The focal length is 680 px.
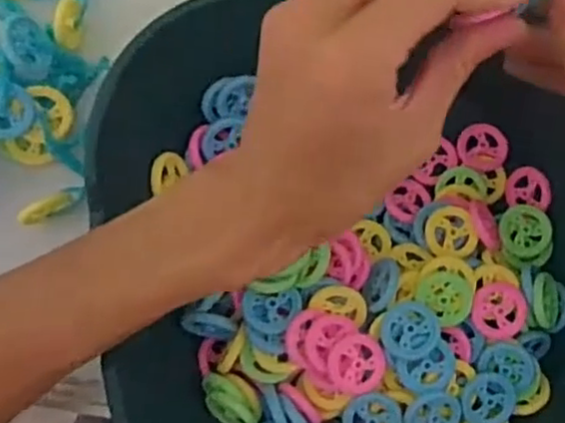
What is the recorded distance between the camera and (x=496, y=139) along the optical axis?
15.17 inches

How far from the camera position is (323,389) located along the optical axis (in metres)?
0.340

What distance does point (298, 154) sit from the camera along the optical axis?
0.752 ft

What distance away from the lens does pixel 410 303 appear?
1.115 feet

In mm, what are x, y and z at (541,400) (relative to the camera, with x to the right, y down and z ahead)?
(139, 102, 341)

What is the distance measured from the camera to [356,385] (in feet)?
1.092

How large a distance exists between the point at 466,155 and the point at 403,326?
0.117 meters

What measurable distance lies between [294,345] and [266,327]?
0.017 m

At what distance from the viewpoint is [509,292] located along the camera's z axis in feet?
1.121

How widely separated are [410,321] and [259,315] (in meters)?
0.076

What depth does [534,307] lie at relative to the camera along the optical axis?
0.334 metres

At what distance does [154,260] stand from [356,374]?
0.120 metres

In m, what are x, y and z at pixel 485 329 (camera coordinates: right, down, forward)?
(0.107, 0.062, 0.338)

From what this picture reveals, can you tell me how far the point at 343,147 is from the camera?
0.728ft

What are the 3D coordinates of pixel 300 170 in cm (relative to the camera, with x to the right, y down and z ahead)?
(0.8, -1.4, 23.1)

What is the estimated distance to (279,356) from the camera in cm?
34.3
